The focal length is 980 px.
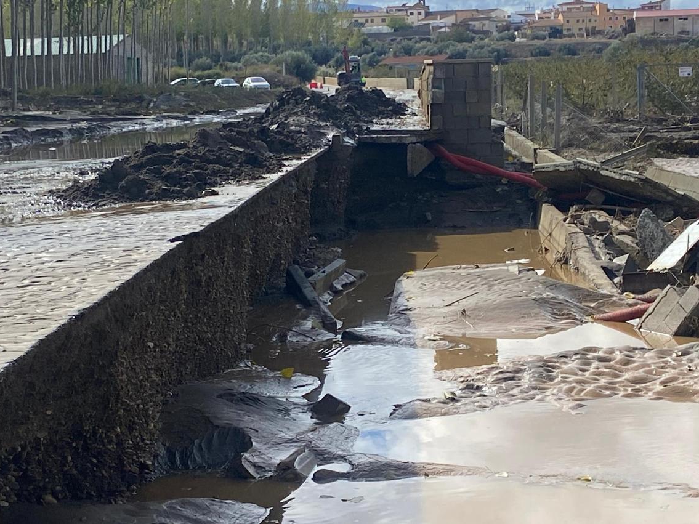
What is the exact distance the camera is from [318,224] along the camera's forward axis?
16439 mm

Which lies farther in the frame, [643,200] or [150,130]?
[150,130]

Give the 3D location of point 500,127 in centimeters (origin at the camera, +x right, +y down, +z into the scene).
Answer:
(300, -267, 1946)

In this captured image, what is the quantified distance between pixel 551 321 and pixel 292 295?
3160 mm

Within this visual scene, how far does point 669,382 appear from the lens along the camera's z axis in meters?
7.08

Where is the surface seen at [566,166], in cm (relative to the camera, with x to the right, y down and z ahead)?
(338, -149, 1524)

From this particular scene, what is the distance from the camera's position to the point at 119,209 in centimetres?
990

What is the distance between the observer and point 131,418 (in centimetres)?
548

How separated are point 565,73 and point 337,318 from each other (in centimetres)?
2182

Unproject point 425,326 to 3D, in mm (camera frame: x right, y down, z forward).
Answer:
(742, 628, 9505)

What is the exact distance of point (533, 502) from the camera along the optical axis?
17.2ft

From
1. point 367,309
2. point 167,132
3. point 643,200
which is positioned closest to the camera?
point 367,309

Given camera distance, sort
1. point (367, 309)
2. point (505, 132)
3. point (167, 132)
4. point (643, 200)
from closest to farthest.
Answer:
point (367, 309)
point (643, 200)
point (505, 132)
point (167, 132)

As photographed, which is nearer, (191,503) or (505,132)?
(191,503)

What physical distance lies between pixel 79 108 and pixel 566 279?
131 feet

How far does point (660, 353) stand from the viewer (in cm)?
779

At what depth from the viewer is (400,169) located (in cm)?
1856

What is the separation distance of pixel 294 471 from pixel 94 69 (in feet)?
199

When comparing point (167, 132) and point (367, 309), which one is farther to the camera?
point (167, 132)

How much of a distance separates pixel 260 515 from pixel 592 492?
182 centimetres

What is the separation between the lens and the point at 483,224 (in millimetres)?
17117

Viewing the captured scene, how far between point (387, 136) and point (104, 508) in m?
13.9

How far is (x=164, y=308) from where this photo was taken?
20.6 feet
